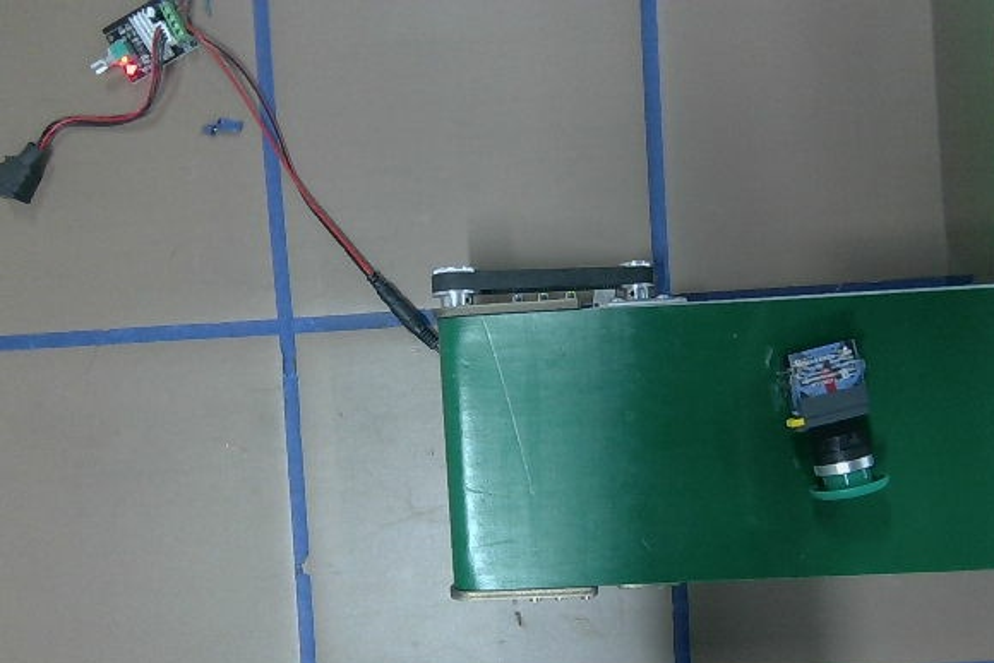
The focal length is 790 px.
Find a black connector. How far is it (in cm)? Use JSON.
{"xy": [21, 172], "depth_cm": 49.9}
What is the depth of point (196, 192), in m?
0.506
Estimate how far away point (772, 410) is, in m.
0.420
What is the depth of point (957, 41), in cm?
47.3
